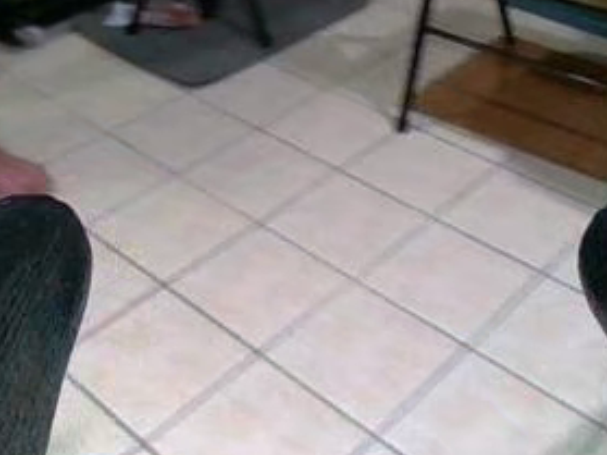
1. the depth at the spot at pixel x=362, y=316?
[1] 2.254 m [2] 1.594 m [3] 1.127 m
[3]
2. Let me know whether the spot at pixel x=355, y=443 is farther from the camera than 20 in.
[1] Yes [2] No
[1]
